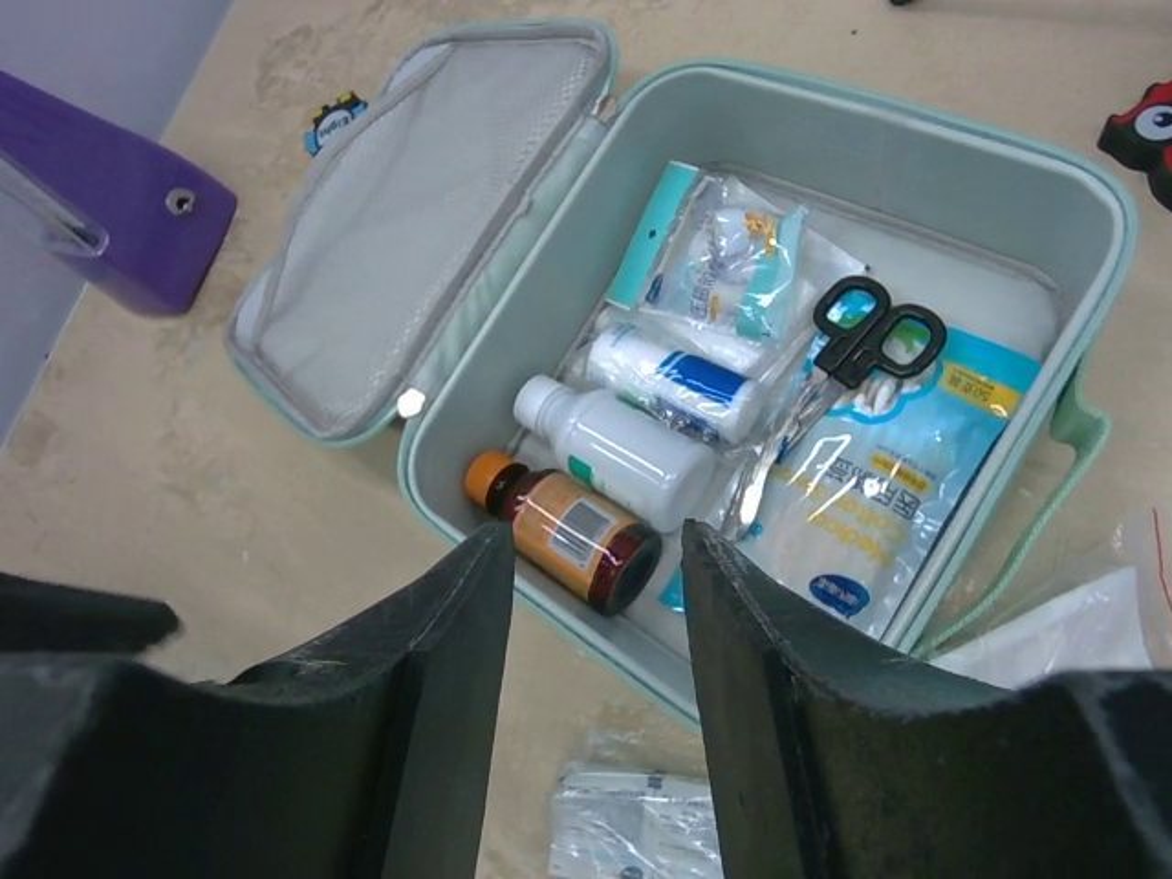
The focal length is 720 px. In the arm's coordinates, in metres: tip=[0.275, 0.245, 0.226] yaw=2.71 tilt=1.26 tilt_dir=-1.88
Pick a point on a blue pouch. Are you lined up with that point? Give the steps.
Blue pouch: pixel (879, 504)
Where the gripper would land if lowered straight down: (760, 636)
Offset right in the image ≈ 0.058 m
Offset up in the image ≈ 0.050 m
Image right, in the arm's axes = (cos(yaw), sin(yaw)) = (cos(2.71), sin(2.71)) = (-0.908, 0.418)
Image up, in the arm's axes = (-sin(yaw), cos(yaw)) = (-0.418, -0.908)
Move = offset right * image right + offset up * image up = 0.058 * (-0.908, 0.418) + 0.050 * (-0.418, -0.908) = (-0.074, -0.021) m
New position = tip + move = (0.275, 0.245) + (-0.074, -0.021) = (0.201, 0.224) m
Length of the move = sqrt((-0.074)^2 + (-0.021)^2) = 0.077 m
Lined up (within 0.02 m)? 0.077 >= 0.02, so no
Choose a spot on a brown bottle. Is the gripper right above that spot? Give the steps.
Brown bottle: pixel (557, 528)
Where the gripper would land if lowered straight down: (760, 636)
Offset right in the image ≈ -0.078 m
Offset up in the image ≈ 0.045 m
Image right, in the arm's axes = (cos(yaw), sin(yaw)) = (cos(2.71), sin(2.71)) = (-0.908, 0.418)
Image up, in the arm's axes = (-sin(yaw), cos(yaw)) = (-0.418, -0.908)
Move = offset right * image right + offset up * image up = -0.078 * (-0.908, 0.418) + 0.045 * (-0.418, -0.908) = (0.052, -0.073) m
New position = tip + move = (0.275, 0.245) + (0.052, -0.073) = (0.327, 0.172) m
Length of the move = sqrt(0.052^2 + (-0.073)^2) = 0.090 m
Lined up (within 0.02 m)? 0.090 >= 0.02, so no
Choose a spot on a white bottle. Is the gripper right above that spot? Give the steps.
White bottle: pixel (614, 440)
Where the gripper would land if lowered straight down: (760, 636)
Offset right in the image ≈ -0.051 m
Offset up in the image ≈ 0.084 m
Image right, in the arm's axes = (cos(yaw), sin(yaw)) = (cos(2.71), sin(2.71)) = (-0.908, 0.418)
Image up, in the arm's axes = (-sin(yaw), cos(yaw)) = (-0.418, -0.908)
Move = offset right * image right + offset up * image up = -0.051 * (-0.908, 0.418) + 0.084 * (-0.418, -0.908) = (0.011, -0.098) m
New position = tip + move = (0.275, 0.245) + (0.011, -0.098) = (0.286, 0.147) m
Length of the move = sqrt(0.011^2 + (-0.098)^2) = 0.099 m
Lined up (within 0.02 m)? 0.099 >= 0.02, so no
